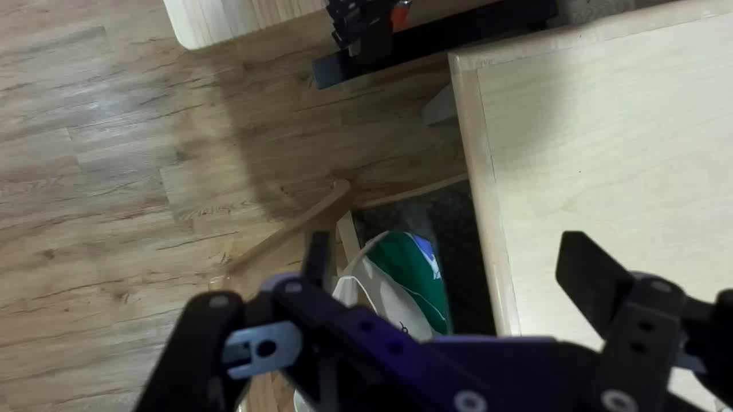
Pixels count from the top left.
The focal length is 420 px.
Depth of the point at (461, 258) from the viewer? I need it in m.
=> 0.77 metres or so.
Estimate how far from the lens the point at (74, 203) is. I need it in m.
=> The point at (74, 203) sits about 1.38 metres away.
Which is further into the scene, the point at (133, 269) or the point at (551, 391)?
=> the point at (133, 269)
What's the camera's distance to the point at (167, 266)? I need it in m.
=> Roughly 1.42 metres.
depth of the point at (227, 132)
I need it in m.
=> I'd estimate 1.32 metres.
Give the depth of the point at (146, 88) relative to the camera. I need it in m.
=> Approximately 1.30 metres.
